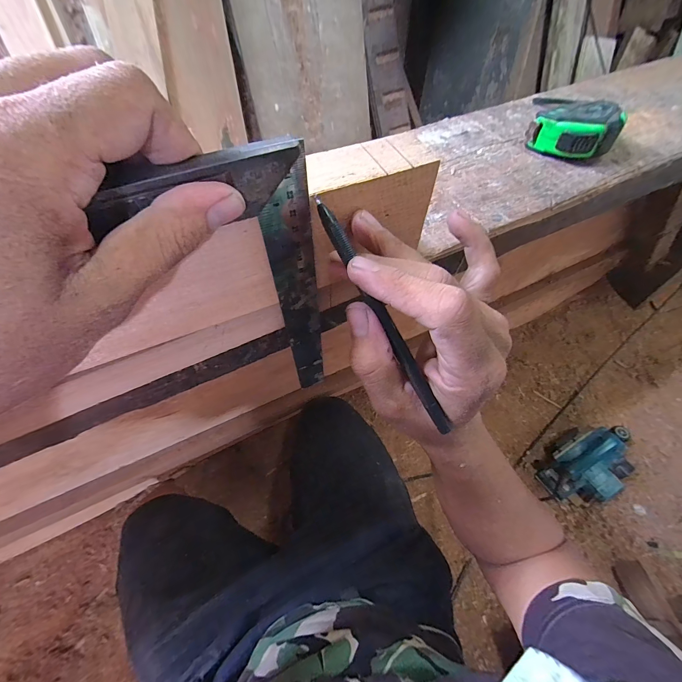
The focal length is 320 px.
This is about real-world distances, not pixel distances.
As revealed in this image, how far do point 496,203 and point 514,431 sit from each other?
0.790 m

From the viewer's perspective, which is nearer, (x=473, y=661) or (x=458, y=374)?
(x=458, y=374)

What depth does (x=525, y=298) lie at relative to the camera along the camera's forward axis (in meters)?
0.976

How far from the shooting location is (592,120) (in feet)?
1.071

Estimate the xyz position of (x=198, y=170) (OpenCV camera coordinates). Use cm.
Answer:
(-5.4, -6.5, 12.3)

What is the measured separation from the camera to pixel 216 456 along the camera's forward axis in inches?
29.89

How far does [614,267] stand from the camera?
102.9 cm

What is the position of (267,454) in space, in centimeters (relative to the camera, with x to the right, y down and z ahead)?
(-17.8, 27.7, 78.0)

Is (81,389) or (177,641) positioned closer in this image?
(81,389)

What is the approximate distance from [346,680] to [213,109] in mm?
918

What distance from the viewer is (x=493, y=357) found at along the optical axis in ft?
0.510

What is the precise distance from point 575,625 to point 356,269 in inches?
12.64

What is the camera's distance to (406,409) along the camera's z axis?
0.599 ft

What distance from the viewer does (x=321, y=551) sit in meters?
0.467

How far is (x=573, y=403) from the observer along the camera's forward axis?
938 millimetres

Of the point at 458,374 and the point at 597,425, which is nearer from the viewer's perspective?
the point at 458,374

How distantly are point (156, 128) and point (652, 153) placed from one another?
1.674 ft

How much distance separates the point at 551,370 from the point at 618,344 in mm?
259

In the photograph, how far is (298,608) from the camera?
41.3 centimetres

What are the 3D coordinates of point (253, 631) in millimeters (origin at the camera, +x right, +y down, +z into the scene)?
(-111, 369, 407)

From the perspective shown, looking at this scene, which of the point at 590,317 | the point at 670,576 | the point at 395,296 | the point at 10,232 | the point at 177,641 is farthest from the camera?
the point at 590,317

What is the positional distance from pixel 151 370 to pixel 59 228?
0.446 ft

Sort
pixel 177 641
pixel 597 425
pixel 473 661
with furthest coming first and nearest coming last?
pixel 597 425 > pixel 473 661 > pixel 177 641
